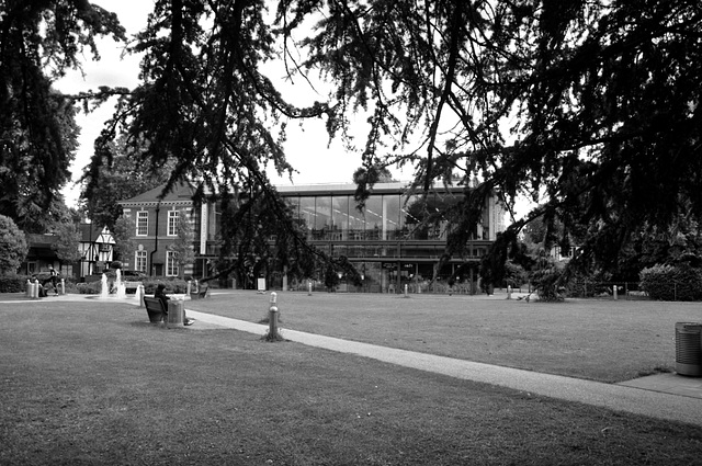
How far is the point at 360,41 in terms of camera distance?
5762 millimetres

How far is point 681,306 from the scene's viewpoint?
2794 centimetres

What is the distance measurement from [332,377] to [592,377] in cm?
453

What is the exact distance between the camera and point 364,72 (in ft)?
20.2

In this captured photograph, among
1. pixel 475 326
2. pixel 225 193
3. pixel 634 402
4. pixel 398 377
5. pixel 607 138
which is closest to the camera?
pixel 607 138

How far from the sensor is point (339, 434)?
6387 mm

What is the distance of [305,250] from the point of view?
21.1 ft

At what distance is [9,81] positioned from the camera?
5.69 meters

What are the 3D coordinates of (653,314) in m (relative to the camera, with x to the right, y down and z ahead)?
(12.38, 3.32, 23.34)

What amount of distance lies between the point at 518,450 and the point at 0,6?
7.05m

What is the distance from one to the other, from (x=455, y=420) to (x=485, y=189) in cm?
303

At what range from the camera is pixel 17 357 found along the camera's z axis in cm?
1073

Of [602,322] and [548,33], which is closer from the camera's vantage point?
[548,33]

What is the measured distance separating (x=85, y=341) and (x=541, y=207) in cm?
1111

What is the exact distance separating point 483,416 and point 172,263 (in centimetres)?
5142

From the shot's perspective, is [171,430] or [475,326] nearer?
[171,430]

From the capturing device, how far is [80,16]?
5.68 m

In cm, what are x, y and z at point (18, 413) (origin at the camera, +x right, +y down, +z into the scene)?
(-406, 221, 695)

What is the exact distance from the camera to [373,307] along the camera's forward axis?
2669cm

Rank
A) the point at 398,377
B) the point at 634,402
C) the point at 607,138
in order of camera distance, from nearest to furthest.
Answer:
the point at 607,138 < the point at 634,402 < the point at 398,377

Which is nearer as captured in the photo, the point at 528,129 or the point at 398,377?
the point at 528,129

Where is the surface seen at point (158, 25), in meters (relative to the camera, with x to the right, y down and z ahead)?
(-2.03, -2.19, 6.01)

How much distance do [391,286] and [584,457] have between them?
1594 inches
